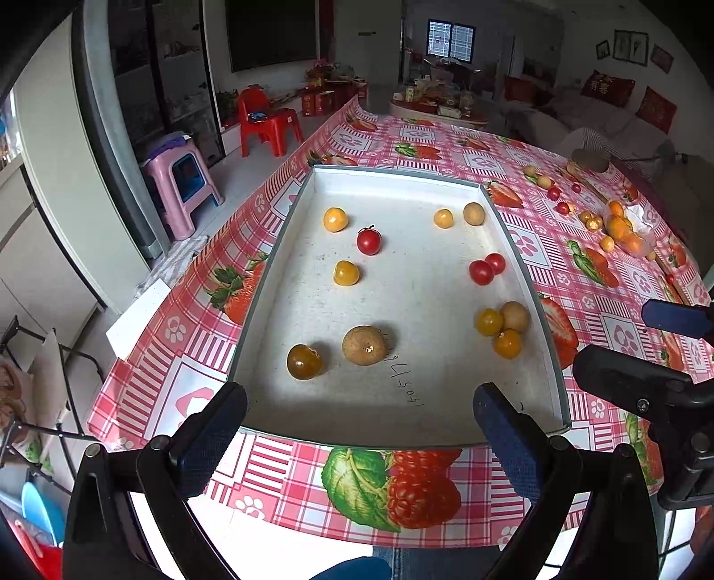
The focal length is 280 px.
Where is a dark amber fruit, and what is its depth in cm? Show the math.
Position in the image: (305, 361)
Edge pixels: (295, 345), (311, 378)
Span in pixels = √((311 − 295)² + (378 − 345)²) = 37 px
Actual span ≈ 2.3 cm
Depth = focal length × actual span / span in pixels = 280 × 2.3 / 37 = 17.4 cm
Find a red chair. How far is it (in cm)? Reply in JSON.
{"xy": [268, 122], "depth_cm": 154.7}
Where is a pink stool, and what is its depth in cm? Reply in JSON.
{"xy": [183, 182], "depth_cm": 110.6}
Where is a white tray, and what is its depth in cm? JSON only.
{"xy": [401, 428], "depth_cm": 15.6}
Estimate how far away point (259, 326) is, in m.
0.183
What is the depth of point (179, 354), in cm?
16.3
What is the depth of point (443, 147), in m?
0.467
